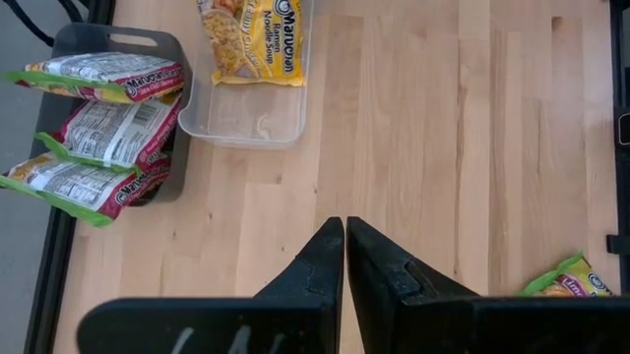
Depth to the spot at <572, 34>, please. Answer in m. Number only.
0.466
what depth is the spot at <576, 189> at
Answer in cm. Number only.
43.6
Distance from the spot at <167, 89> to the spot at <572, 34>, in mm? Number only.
568
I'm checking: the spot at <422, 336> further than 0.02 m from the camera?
yes
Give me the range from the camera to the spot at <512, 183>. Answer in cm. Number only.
43.1
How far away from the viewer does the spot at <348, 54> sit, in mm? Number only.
443
